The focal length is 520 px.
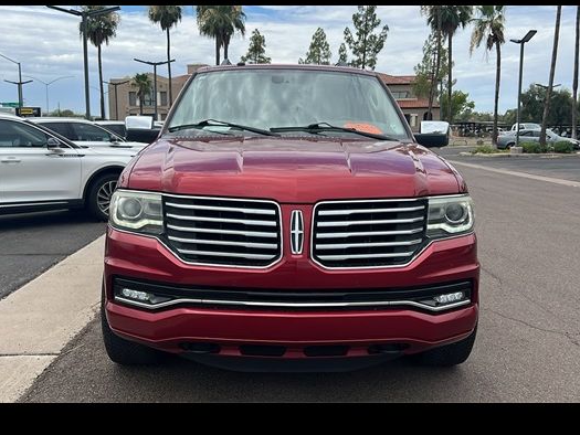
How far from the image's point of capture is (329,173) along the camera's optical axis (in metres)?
2.60

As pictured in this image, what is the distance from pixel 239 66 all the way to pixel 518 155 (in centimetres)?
2823

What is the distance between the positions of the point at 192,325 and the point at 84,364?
1.36 meters

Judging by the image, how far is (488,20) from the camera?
1452 inches

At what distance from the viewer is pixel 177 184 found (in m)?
2.56

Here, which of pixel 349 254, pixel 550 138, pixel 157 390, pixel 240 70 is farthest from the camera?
pixel 550 138

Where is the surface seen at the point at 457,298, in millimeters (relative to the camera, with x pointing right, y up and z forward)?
(865, -418, 2704)

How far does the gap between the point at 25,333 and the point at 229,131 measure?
7.14 feet

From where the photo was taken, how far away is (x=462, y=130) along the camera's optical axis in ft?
200

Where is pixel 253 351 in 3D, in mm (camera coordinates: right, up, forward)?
(-175, -642, 2501)

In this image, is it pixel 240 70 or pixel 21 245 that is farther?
pixel 21 245

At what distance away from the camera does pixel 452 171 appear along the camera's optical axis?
9.53 ft

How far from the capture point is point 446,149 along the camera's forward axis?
38.8 m

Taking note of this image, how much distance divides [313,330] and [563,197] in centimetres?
1202

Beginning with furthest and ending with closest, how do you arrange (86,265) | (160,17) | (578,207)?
(160,17) > (578,207) > (86,265)

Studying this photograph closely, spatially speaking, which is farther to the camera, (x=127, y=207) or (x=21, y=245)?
(x=21, y=245)

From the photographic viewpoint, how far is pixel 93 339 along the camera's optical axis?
12.5ft

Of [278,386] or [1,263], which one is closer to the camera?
[278,386]

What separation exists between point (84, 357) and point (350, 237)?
2112 millimetres

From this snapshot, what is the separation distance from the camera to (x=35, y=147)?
26.1 feet

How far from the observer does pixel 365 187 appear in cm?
256

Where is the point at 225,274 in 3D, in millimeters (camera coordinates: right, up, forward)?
(-302, -268, 2452)

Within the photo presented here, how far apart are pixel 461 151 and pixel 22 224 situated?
3254cm
